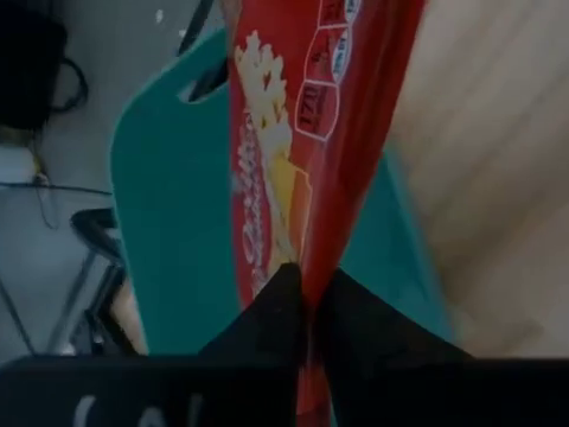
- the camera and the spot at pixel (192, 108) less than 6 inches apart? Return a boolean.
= false
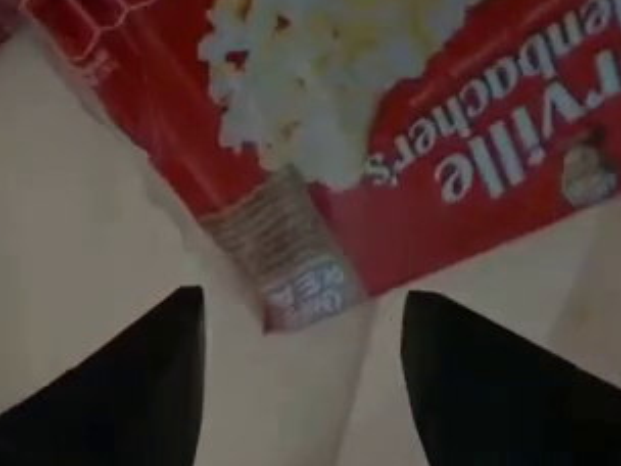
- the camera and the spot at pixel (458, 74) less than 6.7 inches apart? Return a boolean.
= true
